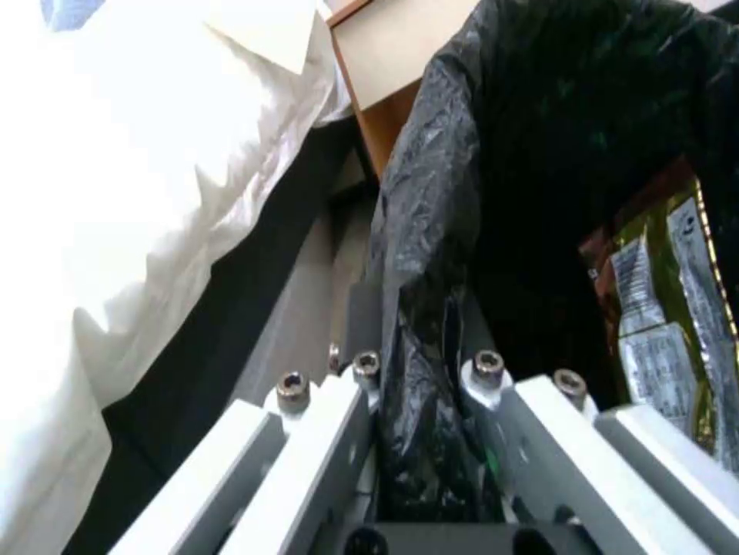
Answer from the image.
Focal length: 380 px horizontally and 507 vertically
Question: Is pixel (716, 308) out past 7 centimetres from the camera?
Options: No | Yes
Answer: Yes

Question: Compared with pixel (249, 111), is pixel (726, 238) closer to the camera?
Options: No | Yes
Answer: Yes

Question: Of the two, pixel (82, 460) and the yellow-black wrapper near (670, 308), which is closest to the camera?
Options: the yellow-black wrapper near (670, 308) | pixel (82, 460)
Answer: the yellow-black wrapper near (670, 308)

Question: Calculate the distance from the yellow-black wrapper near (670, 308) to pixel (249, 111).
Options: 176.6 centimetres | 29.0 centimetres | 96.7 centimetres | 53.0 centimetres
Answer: 53.0 centimetres

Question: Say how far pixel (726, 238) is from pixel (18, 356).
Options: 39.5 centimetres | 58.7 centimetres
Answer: 39.5 centimetres

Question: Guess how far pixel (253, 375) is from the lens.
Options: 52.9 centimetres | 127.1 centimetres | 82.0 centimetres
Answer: 52.9 centimetres

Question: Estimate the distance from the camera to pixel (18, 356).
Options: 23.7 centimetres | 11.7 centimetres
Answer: 23.7 centimetres

